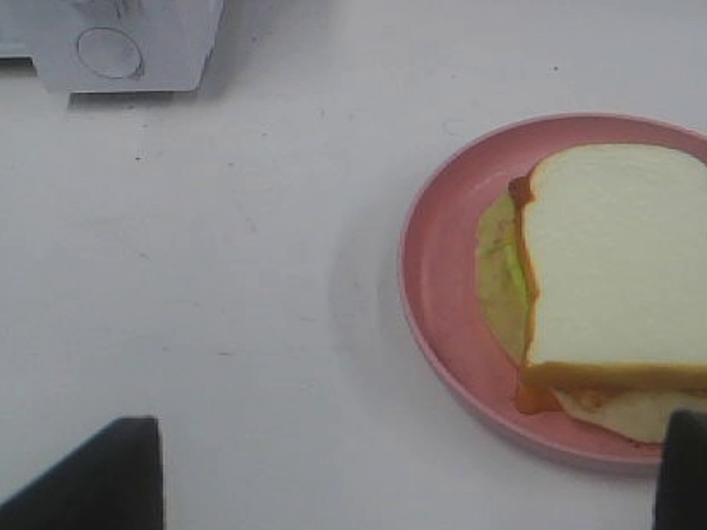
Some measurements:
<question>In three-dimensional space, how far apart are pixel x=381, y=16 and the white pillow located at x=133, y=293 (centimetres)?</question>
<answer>I don't see a white pillow.</answer>
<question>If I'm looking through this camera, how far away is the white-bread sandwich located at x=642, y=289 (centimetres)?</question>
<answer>Depth: 35.9 cm.</answer>
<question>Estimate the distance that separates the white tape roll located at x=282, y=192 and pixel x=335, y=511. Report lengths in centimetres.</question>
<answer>I can't tell, because I don't see any white tape roll.</answer>
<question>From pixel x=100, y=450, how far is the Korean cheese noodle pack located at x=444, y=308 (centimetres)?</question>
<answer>I don't see a Korean cheese noodle pack.</answer>
